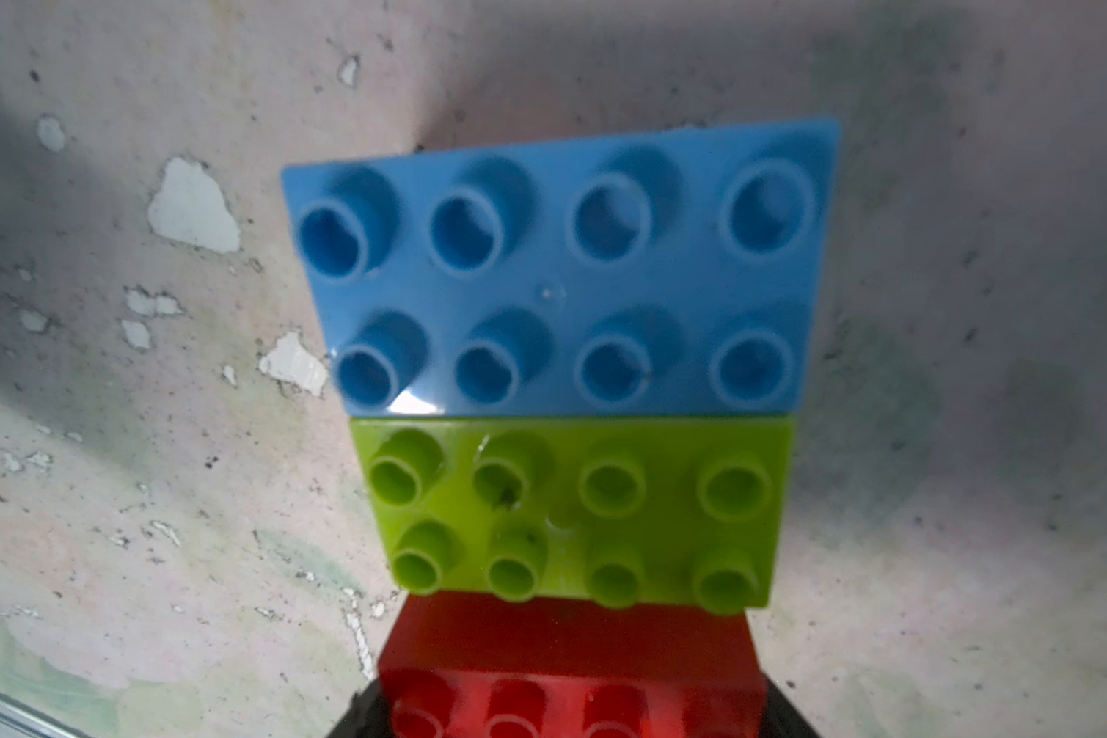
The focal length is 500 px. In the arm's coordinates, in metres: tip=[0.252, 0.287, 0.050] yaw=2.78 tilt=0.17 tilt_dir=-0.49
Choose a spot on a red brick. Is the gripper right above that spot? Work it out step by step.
Red brick: pixel (574, 727)
Spot straight below the gripper: (559, 693)
Offset right in the picture ≈ 0.005 m
Offset up in the picture ≈ 0.007 m, ignoring height (the point only appears below the landing spot because of the viewpoint)
Picture right, in the arm's axes = (cos(yaw), sin(yaw)) = (cos(2.78), sin(2.78)) = (-0.935, 0.354)
Picture up, in the arm's axes = (-sin(yaw), cos(yaw)) = (-0.354, -0.935)
Move = offset right × picture right + offset up × picture up = 0.005 × (-0.935, 0.354) + 0.007 × (-0.354, -0.935) = (-0.007, -0.005) m
New position = tip + move = (0.252, 0.287) + (-0.007, -0.005) = (0.245, 0.282) m
Distance to move = √((-0.007)² + (-0.005)²) = 0.009 m
Lined up (within 0.02 m)? 0.009 < 0.02, so yes
